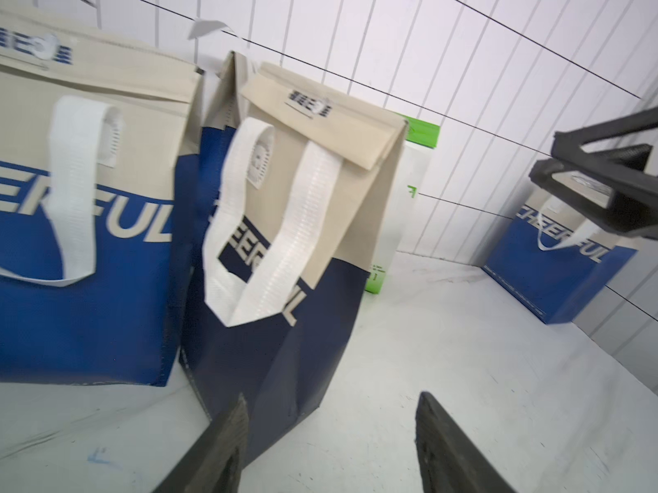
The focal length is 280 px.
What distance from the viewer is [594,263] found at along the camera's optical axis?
0.537m

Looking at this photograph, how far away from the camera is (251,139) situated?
16.8 cm

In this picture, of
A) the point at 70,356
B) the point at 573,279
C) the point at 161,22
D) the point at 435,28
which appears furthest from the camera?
the point at 573,279

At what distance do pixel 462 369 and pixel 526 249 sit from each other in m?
0.388

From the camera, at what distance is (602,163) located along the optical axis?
0.187m

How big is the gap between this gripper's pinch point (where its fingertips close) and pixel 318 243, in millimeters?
76

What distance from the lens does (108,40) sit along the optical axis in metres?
0.151

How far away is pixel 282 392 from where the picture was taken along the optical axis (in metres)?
0.195

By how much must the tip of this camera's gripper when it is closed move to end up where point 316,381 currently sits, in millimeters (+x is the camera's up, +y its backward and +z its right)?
(-51, -127, -8)

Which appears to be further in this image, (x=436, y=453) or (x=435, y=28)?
(x=435, y=28)

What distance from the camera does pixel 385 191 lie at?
0.155m

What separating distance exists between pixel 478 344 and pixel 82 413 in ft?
1.684

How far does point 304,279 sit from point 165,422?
18.9cm

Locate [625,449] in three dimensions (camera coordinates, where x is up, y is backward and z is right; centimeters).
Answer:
(-26.1, -38.6, 40.5)

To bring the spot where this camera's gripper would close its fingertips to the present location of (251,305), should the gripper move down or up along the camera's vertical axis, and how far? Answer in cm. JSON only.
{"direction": "up", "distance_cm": 2.0}

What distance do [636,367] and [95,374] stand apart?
3.006ft

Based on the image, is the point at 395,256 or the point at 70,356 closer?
the point at 70,356

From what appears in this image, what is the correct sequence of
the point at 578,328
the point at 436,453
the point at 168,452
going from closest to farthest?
the point at 436,453 → the point at 168,452 → the point at 578,328

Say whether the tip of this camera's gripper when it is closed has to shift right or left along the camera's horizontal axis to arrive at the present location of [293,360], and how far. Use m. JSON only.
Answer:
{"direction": "left", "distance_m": 0.021}

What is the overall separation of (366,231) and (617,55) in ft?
2.586

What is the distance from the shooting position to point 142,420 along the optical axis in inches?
8.86

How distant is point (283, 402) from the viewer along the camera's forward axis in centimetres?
20.7

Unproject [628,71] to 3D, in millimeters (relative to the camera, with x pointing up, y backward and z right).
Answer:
(351, -607, 636)

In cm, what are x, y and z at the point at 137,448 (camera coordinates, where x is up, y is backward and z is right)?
(-14.7, -20.9, -14.9)

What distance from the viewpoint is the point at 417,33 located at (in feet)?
1.615

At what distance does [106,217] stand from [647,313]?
0.910 metres

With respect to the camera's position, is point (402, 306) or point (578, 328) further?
point (578, 328)
